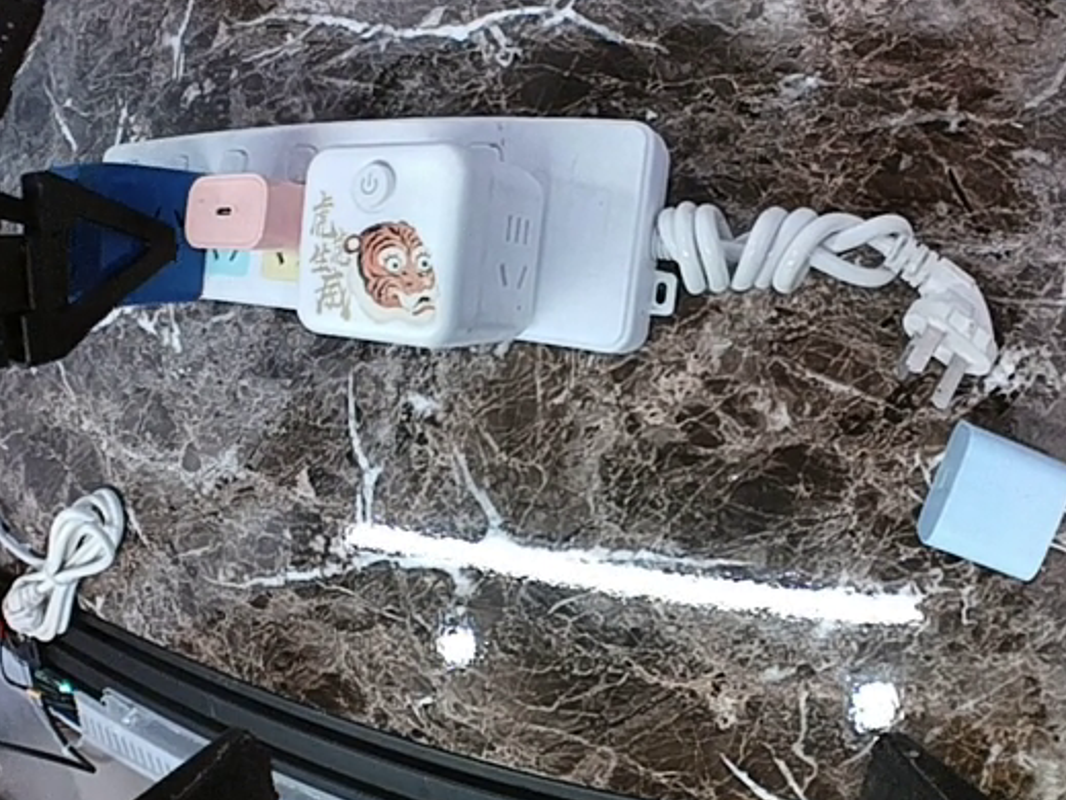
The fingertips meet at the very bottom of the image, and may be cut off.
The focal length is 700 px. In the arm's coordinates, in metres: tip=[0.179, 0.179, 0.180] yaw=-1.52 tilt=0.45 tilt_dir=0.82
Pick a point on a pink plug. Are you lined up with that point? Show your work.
Pink plug: at (232, 210)
Going straight down, the gripper lands at: (718, 508)
Error right in the picture ≈ -0.160 m
Error up in the picture ≈ 0.113 m
Picture right, in the arm's axes = (cos(yaw), sin(yaw)) = (cos(-1.52), sin(-1.52)) = (0.051, -0.999)
Picture up, in the arm's axes = (-sin(yaw), cos(yaw)) = (0.999, 0.051)
Move = error right · picture right + error up · picture up = -0.160 · (0.051, -0.999) + 0.113 · (0.999, 0.051) = (0.105, 0.166) m
Goal = tip + move = (0.179, 0.179) + (0.105, 0.166) = (0.284, 0.345) m
Distance to move = √(0.105² + 0.166²) = 0.196 m
Lined up (within 0.02 m)? 0.196 ≥ 0.02, so no
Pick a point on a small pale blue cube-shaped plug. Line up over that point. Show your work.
Small pale blue cube-shaped plug: at (999, 497)
Going straight down, the gripper lands at: (718, 508)
Error right in the picture ≈ 0.097 m
Error up in the picture ≈ 0.015 m
Picture right, in the arm's axes = (cos(yaw), sin(yaw)) = (cos(-1.52), sin(-1.52)) = (0.051, -0.999)
Picture up, in the arm's axes = (-sin(yaw), cos(yaw)) = (0.999, 0.051)
Move = error right · picture right + error up · picture up = 0.097 · (0.051, -0.999) + 0.015 · (0.999, 0.051) = (0.020, -0.096) m
Goal = tip + move = (0.179, 0.179) + (0.020, -0.096) = (0.199, 0.083) m
Distance to move = √(0.020² + (-0.096)²) = 0.098 m
Lined up already (within 0.02 m)? 0.098 ≥ 0.02, so no
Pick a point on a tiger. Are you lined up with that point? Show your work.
Tiger: at (396, 271)
Going straight down, the gripper lands at: (718, 508)
Error right in the picture ≈ -0.077 m
Error up in the picture ≈ 0.082 m
Picture right, in the arm's axes = (cos(yaw), sin(yaw)) = (cos(-1.52), sin(-1.52)) = (0.051, -0.999)
Picture up, in the arm's axes = (-sin(yaw), cos(yaw)) = (0.999, 0.051)
Move = error right · picture right + error up · picture up = -0.077 · (0.051, -0.999) + 0.082 · (0.999, 0.051) = (0.078, 0.081) m
Goal = tip + move = (0.179, 0.179) + (0.078, 0.081) = (0.257, 0.260) m
Distance to move = √(0.078² + 0.081²) = 0.112 m
Lined up (within 0.02 m)? 0.112 ≥ 0.02, so no
